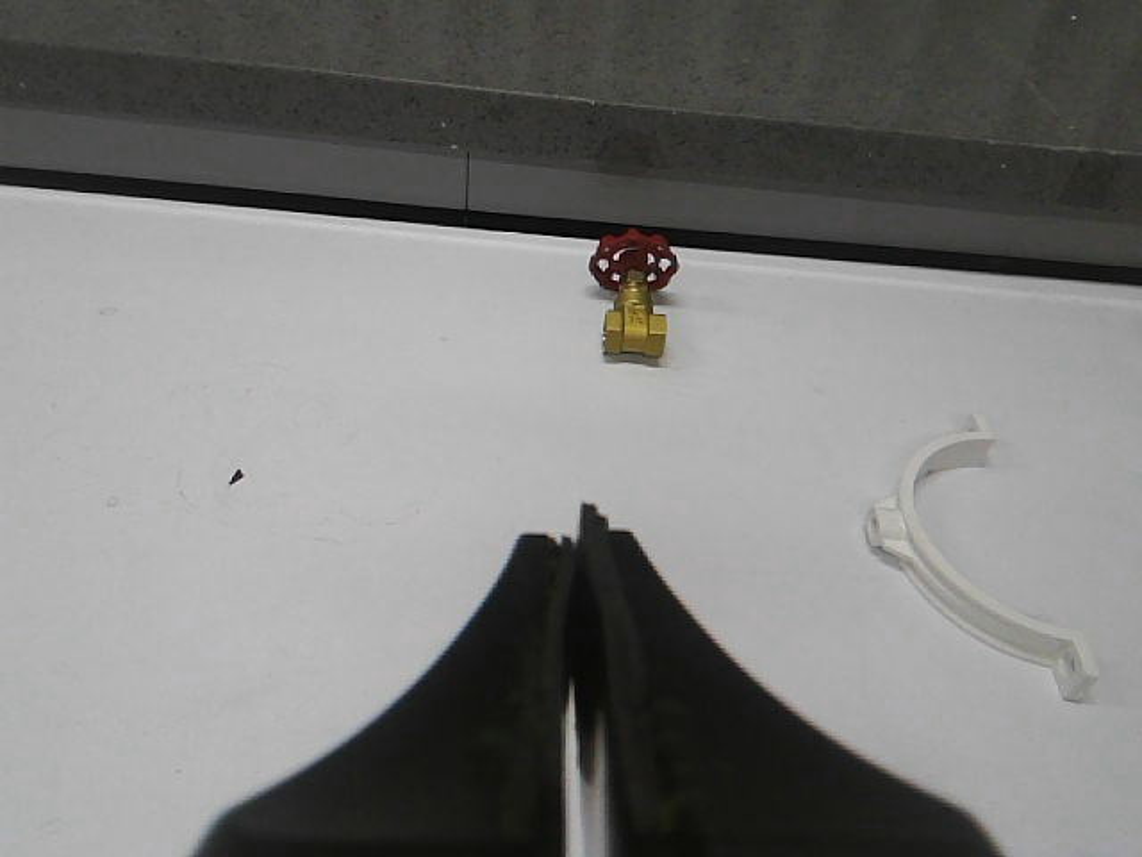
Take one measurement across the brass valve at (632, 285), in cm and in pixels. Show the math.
Physical span ≈ 7.1 cm
Endpoints: (626, 352), (637, 231)
Span in the image = sqrt((637 - 626)^2 + (352 - 231)^2) = 121 px
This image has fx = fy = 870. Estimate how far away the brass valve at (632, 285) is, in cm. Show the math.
Depth = focal length * physical span / span in the image = 870 * 7.1 / 121 = 51.0 cm
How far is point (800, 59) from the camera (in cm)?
57.1
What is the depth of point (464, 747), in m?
0.071
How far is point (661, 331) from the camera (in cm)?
48.1
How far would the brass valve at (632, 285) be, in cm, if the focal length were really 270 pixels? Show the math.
Depth = focal length * physical span / span in the image = 270 * 7.1 / 121 = 15.8 cm
